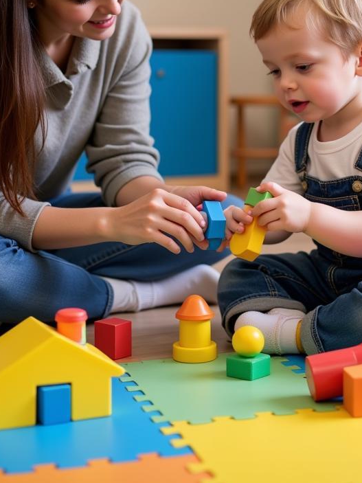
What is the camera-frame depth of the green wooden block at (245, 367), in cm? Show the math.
Edges: (226, 367), (271, 367)
Physical size across the line of sight ≈ 5.8 cm
Size in pixels = 271 - 226 = 45 px
Focal length ≈ 900 px
Depth = focal length * physical size / size in pixels = 900 * 5.8 / 45 = 116.0 cm
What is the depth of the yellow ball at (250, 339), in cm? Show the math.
Edges: (231, 341), (264, 341)
Physical size across the line of sight ≈ 4.2 cm
Size in pixels = 264 - 231 = 33 px
Depth = focal length * physical size / size in pixels = 900 * 4.2 / 33 = 114.5 cm
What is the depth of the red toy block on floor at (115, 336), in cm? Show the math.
Edges: (114, 317), (114, 360)
Physical size across the line of sight ≈ 6.1 cm
Size in pixels = 360 - 317 = 43 px
Depth = focal length * physical size / size in pixels = 900 * 6.1 / 43 = 127.7 cm
